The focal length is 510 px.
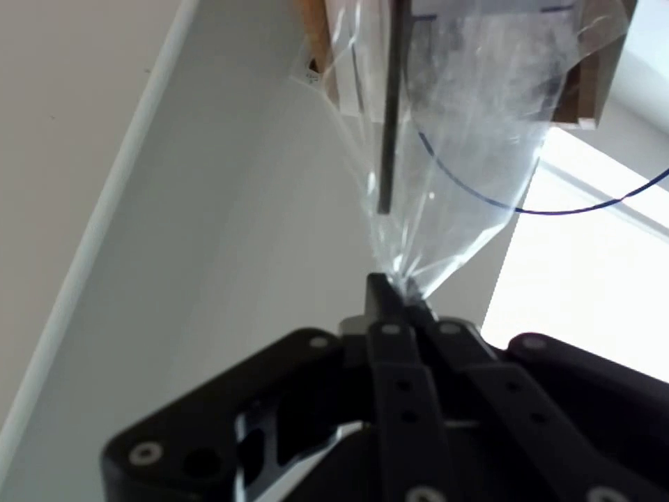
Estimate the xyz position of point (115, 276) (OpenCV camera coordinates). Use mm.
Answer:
(-330, 38, 746)

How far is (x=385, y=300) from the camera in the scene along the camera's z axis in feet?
0.487

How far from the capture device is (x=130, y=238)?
29.62 inches

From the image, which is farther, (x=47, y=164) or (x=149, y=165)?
(x=149, y=165)

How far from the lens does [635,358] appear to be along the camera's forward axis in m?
1.188

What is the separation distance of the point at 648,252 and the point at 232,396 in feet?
4.272

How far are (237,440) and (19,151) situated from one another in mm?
253

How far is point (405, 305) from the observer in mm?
146

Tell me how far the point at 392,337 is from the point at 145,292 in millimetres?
705

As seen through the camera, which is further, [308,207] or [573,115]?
[308,207]

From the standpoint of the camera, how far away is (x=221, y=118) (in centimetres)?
78.9

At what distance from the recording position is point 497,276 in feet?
3.054

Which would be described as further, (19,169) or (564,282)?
(564,282)

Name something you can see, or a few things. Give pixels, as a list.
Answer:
- pack [474, 129]

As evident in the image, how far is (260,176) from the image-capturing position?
2.655ft

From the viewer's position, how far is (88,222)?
0.280 meters

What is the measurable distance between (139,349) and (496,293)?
62.1cm

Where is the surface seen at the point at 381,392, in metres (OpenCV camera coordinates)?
(0.009, 0.026, 0.095)
